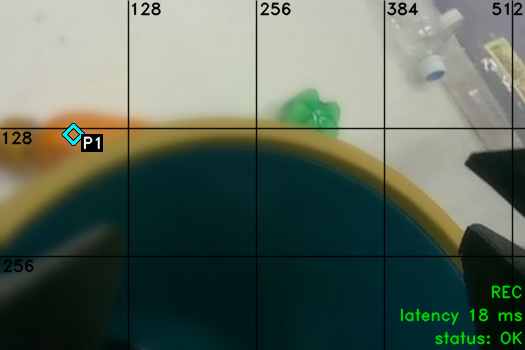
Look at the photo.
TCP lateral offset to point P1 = 17 centimetres left.
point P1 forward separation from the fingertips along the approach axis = 22 centimetres.
